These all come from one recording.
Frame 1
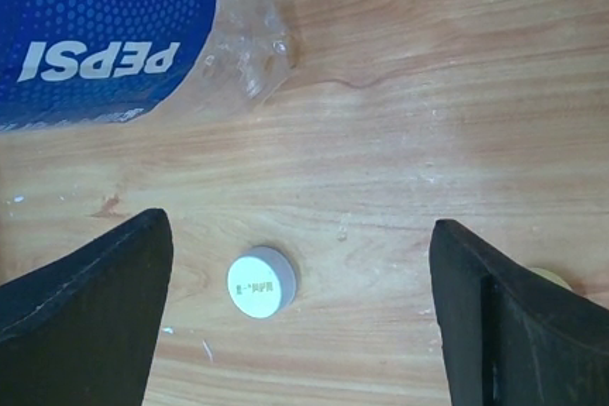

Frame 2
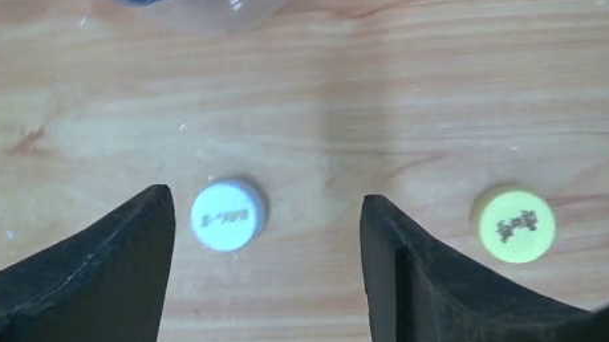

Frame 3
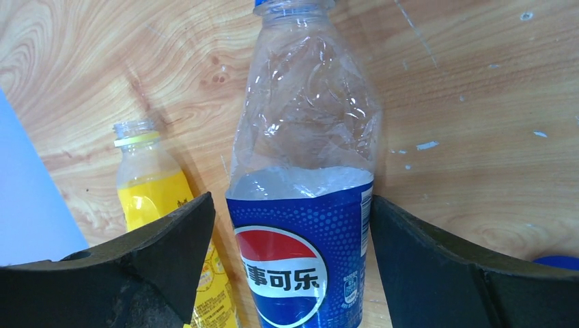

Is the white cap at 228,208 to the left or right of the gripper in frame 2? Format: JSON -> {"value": "left"}
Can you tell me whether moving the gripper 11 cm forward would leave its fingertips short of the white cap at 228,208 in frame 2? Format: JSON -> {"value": false}
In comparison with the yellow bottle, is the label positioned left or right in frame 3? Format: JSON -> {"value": "right"}
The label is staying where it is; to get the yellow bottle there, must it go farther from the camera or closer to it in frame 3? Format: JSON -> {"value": "closer"}
